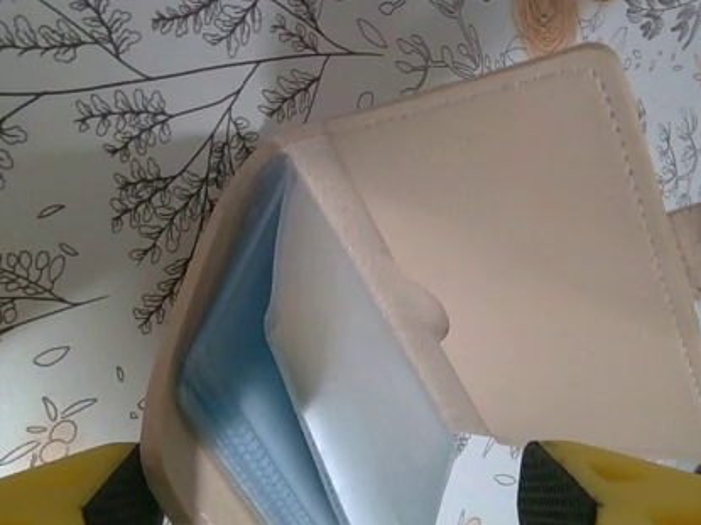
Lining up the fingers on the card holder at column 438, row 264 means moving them 2.1 centimeters to the right and 0.5 centimeters up.
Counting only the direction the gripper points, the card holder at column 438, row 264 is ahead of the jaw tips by 5.2 centimeters.
